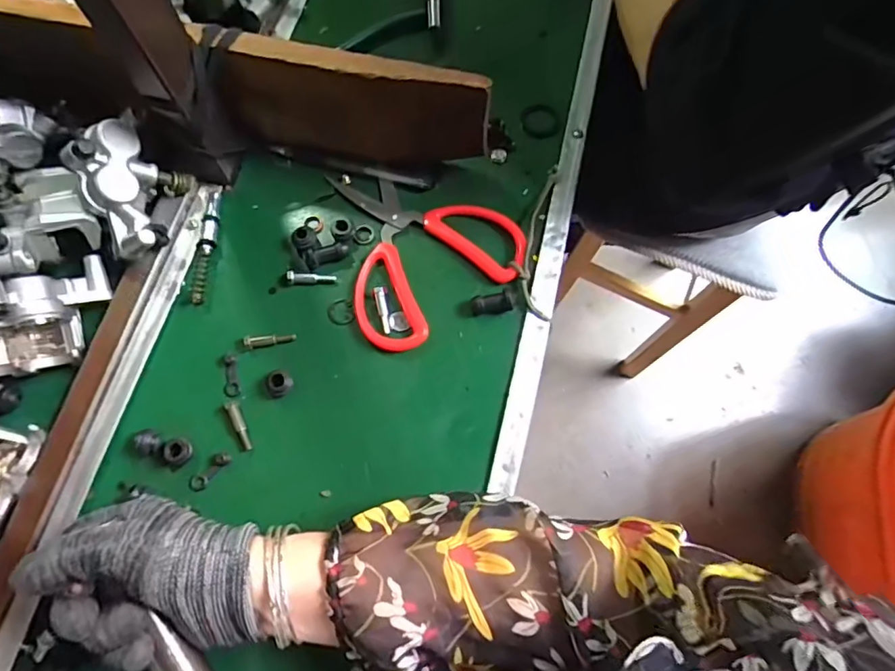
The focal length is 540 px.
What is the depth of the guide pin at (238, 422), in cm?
36.4
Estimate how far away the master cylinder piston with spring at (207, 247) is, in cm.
40.1
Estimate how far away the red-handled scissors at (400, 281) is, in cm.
40.2
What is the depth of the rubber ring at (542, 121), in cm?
44.4
